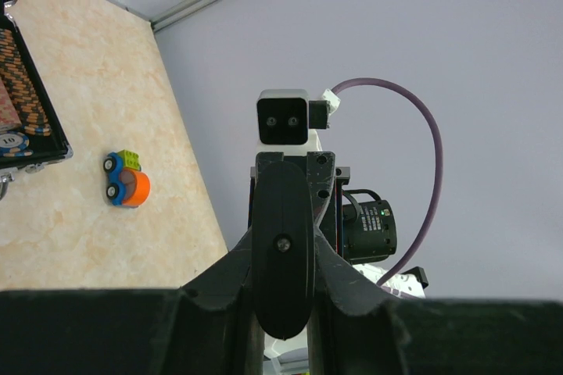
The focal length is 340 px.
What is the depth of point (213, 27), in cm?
88.9
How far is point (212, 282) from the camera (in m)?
0.086
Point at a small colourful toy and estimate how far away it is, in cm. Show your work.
Location: (128, 187)
Edges: (123, 150), (130, 207)
Apparent size = √((130 − 123)² + (207 − 150)²) = 57 px
Real size ≈ 10.1 cm
Distance = focal length × real size ÷ apparent size = 340 × 10.1 ÷ 57 = 60.2 cm
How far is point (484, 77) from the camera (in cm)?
75.4
